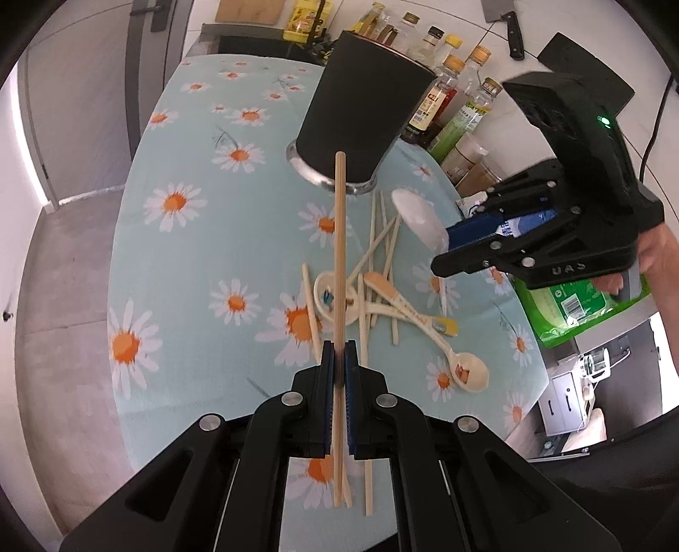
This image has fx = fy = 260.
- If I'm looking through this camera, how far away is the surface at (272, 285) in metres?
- 0.197 m
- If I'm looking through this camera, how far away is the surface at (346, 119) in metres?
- 0.212 m
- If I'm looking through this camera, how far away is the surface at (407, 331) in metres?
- 0.225 m
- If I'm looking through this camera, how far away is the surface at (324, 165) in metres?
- 0.260 m
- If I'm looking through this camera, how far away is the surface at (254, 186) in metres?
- 0.239 m
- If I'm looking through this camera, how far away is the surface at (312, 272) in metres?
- 0.217 m
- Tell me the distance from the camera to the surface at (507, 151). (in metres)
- 0.352 m
